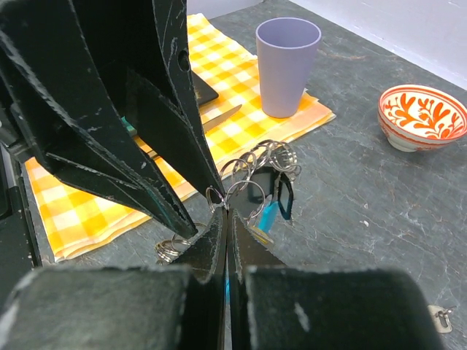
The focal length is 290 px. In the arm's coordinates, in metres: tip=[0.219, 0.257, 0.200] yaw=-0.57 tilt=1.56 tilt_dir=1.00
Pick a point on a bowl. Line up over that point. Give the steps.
Bowl: at (420, 118)
Going straight down, the gripper lands at: (233, 311)
Offset right in the image ~ 0.286 m
Offset up in the image ~ 0.257 m
Image right, in the arm's axes = (cos(yaw), sin(yaw)) = (cos(-0.57), sin(-0.57)) = (0.842, -0.540)
Image up, in the arm's axes = (-sin(yaw), cos(yaw)) = (0.540, 0.842)
Move = offset right * image right + offset up * image up = 0.286 * (0.842, -0.540) + 0.257 * (0.540, 0.842) = (0.380, 0.062) m
Target = tip + move = (0.219, 0.257) + (0.380, 0.062) = (0.599, 0.319) m
Distance to move = sqrt(0.380**2 + 0.062**2) = 0.385 m
Lined up before moving (within 0.02 m)? 0.385 >= 0.02, so no
